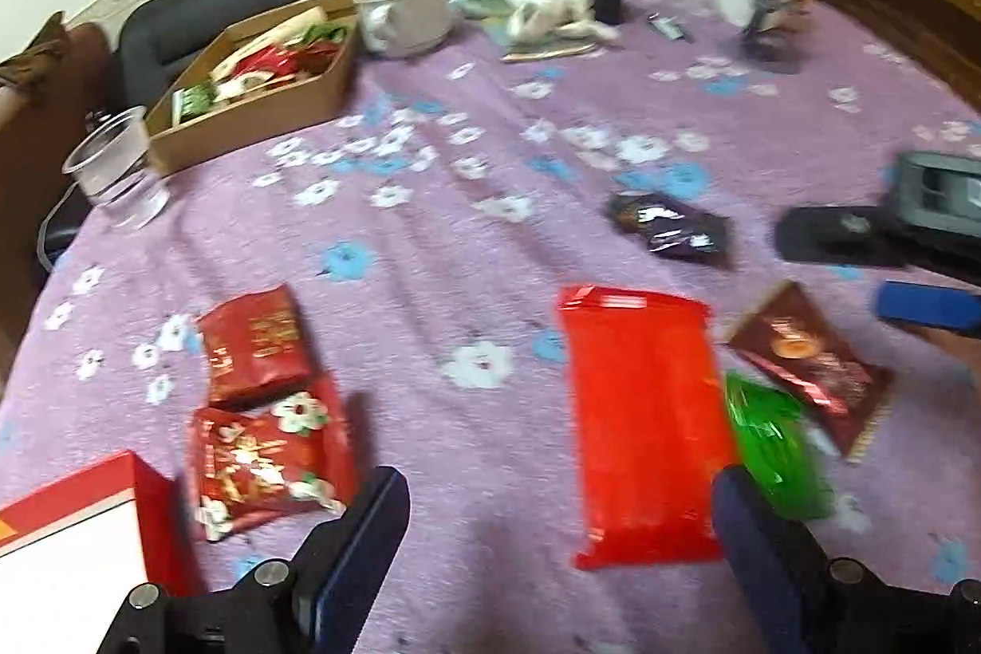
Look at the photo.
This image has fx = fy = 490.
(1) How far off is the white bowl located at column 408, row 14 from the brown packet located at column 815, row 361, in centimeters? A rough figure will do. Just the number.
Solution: 39
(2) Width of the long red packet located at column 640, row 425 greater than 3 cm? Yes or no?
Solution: yes
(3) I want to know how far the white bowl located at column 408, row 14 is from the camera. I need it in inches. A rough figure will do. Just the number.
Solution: 13
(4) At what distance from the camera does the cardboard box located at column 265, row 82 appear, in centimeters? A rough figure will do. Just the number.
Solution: 35
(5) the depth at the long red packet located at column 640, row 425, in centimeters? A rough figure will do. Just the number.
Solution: 16
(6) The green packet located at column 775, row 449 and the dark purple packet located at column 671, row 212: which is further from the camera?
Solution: dark purple packet
